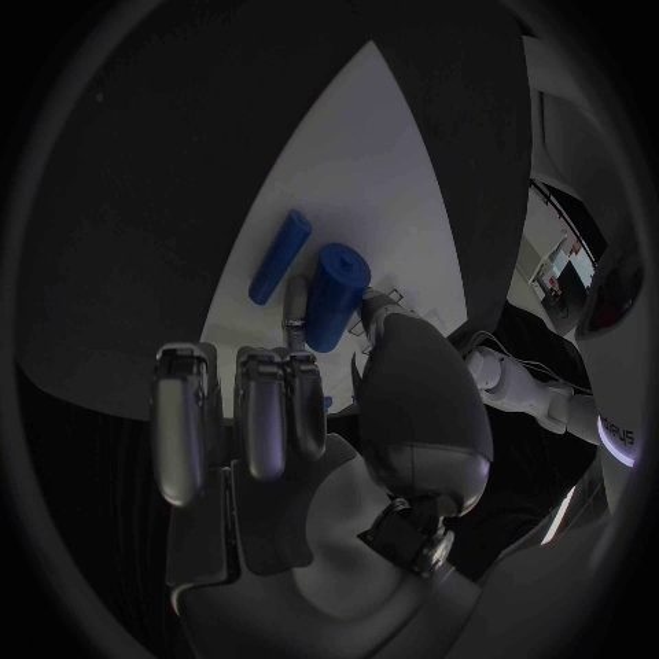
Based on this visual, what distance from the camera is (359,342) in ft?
0.652

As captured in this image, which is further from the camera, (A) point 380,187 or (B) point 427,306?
(B) point 427,306

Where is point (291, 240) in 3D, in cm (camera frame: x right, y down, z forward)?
(-1.7, -3.7, 9.3)

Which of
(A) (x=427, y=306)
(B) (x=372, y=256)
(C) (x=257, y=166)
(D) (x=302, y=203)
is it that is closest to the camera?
(C) (x=257, y=166)

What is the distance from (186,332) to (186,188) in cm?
9.9

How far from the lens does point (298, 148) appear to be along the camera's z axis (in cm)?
6.7

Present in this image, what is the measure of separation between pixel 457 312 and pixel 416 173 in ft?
0.816

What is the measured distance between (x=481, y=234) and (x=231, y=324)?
0.824 ft

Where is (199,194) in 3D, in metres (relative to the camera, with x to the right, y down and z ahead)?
(-0.057, -0.050, 0.065)

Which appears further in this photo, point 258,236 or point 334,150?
point 258,236

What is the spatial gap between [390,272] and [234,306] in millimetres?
125

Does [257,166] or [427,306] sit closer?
[257,166]

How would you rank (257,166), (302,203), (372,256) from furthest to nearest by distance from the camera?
(372,256) → (302,203) → (257,166)

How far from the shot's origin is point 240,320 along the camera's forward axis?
137 millimetres

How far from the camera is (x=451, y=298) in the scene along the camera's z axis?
0.221m

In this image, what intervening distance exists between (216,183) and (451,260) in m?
0.203

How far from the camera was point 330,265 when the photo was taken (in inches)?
3.94

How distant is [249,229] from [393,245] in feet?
0.324

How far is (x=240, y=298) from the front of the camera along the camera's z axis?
0.399ft

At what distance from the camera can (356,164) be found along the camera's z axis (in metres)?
0.078

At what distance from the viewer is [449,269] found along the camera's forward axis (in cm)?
17.1

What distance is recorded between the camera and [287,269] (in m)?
0.117

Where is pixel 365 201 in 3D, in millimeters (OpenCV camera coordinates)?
(24, -59, 96)
